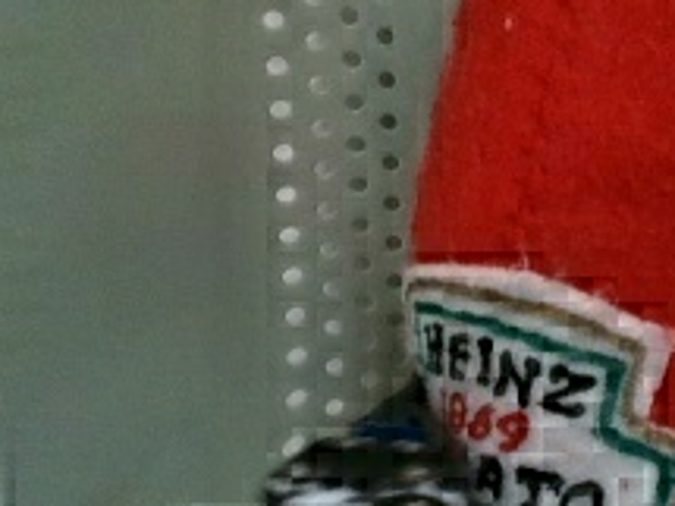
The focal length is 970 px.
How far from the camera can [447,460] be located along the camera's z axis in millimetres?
127

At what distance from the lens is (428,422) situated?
0.447 ft

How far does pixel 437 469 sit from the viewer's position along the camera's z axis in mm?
123

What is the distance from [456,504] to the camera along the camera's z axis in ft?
0.374
